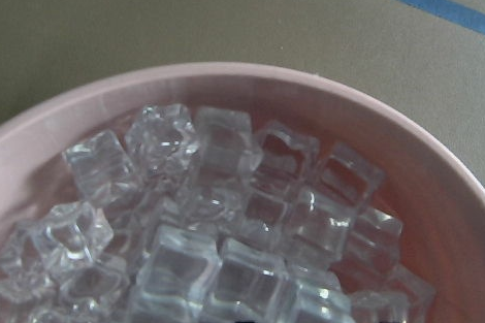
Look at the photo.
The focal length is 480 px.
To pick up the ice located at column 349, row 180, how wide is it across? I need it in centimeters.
Around 2.3 cm.

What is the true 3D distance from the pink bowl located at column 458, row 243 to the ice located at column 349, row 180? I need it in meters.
Around 0.044 m.

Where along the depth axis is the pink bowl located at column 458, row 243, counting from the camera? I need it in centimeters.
Around 16.5 cm.

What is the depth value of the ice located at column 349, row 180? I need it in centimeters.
Around 18.3 cm.

